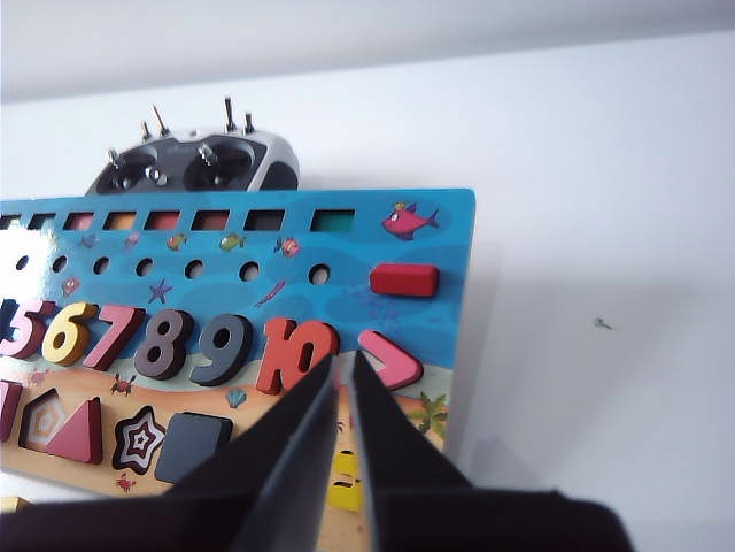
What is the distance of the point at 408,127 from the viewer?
17.63 inches

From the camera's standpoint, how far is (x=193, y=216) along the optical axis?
328 millimetres

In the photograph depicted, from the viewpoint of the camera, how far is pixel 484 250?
0.33 m

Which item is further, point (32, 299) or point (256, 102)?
point (256, 102)

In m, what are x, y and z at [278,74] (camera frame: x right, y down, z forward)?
(-0.111, -0.231, 0.603)

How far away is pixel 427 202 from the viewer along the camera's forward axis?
0.900 feet

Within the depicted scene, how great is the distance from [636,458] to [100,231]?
33.9 cm

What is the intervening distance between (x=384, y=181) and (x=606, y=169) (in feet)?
0.52

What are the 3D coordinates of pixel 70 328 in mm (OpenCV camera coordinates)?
(-182, 31, 314)

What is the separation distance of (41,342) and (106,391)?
70mm

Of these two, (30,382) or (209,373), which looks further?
(30,382)

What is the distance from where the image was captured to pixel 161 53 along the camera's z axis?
0.64 m

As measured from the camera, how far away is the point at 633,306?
271mm

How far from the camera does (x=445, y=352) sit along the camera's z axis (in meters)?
0.24

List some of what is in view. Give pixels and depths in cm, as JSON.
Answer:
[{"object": "radio controller", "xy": [196, 161], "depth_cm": 38.3}, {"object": "wooden puzzle board", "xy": [346, 246], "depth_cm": 28.0}, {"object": "cube", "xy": [193, 444], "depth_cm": 25.7}]

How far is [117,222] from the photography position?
0.35 m

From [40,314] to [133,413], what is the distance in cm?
10.9

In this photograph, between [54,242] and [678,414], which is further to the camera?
[54,242]
